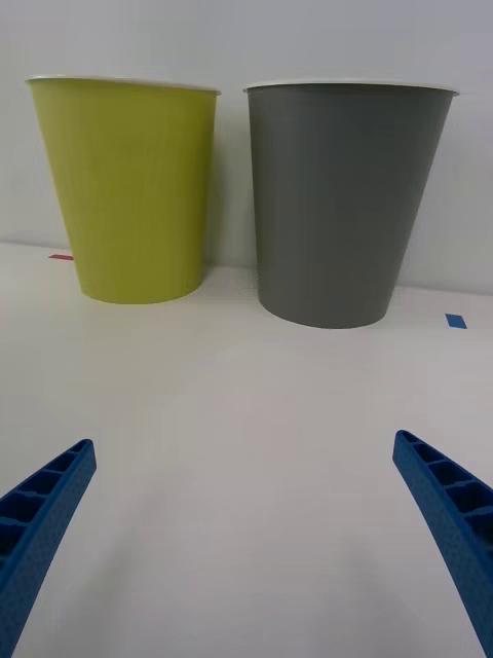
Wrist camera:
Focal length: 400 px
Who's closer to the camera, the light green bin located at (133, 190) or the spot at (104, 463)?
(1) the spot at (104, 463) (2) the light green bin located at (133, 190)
(1)
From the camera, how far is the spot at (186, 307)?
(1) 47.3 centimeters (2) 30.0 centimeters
(1)
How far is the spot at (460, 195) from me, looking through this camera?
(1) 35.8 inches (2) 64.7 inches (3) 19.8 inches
(3)
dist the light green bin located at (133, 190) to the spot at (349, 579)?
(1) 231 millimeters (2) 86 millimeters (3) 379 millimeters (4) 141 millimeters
(3)
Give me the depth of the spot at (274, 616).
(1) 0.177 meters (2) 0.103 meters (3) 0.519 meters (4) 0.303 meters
(1)
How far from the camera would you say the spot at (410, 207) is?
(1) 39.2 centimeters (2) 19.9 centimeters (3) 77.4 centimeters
(1)
